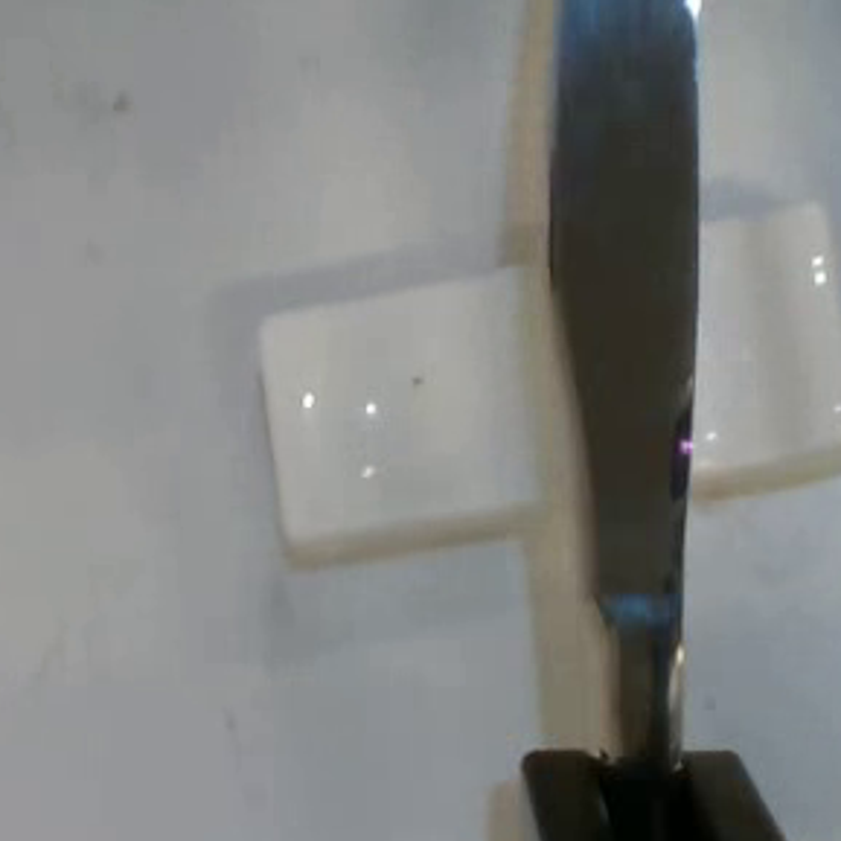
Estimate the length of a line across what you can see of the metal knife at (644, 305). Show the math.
Actual size ≈ 1.3 cm
Endpoints: (554, 305), (696, 305)
Size in pixels = 696 - 554 = 142 px
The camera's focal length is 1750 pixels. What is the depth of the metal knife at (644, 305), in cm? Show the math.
Distance from the camera = focal length * actual size / size in pixels = 1750 * 1.3 / 142 = 16.0 cm
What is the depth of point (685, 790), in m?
0.170
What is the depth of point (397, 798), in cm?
23.6
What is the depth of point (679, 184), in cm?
16.1
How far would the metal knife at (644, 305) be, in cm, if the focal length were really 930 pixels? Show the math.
Distance from the camera = focal length * actual size / size in pixels = 930 * 1.3 / 142 = 8.5 cm
